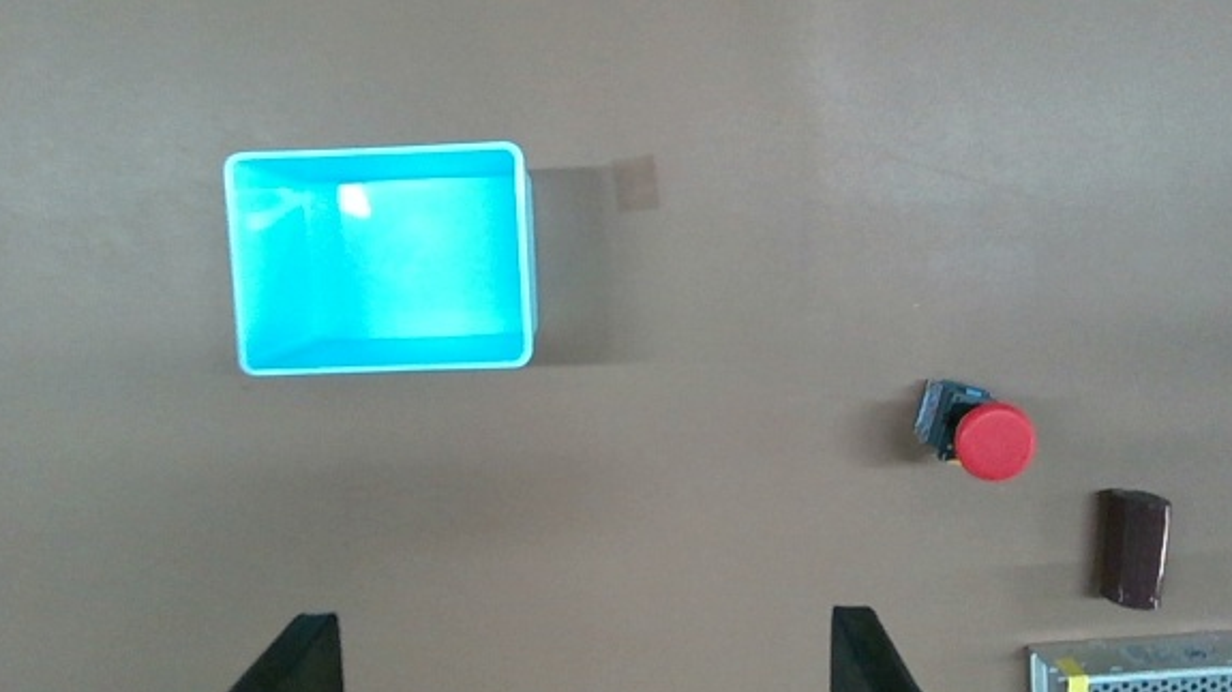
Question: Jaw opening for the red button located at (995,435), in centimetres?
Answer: 3.8 cm

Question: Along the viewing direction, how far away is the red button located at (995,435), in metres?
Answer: 0.396 m

